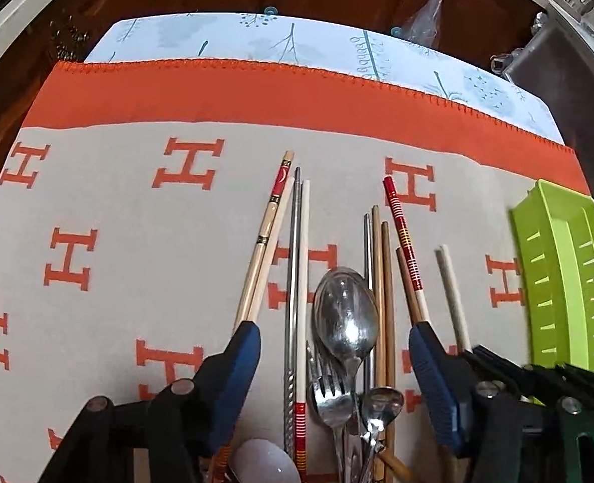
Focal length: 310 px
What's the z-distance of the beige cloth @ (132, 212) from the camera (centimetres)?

Looks like 20.1 centimetres.

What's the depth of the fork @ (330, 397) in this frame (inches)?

That's 6.5 inches.

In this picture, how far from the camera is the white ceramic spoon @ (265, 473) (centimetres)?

14.9 centimetres or so.

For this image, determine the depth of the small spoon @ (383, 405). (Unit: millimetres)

162 millimetres from the camera.

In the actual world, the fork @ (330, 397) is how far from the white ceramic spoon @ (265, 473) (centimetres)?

Best guess: 6.6 centimetres.

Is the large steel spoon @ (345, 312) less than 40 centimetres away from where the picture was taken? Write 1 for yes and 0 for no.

1

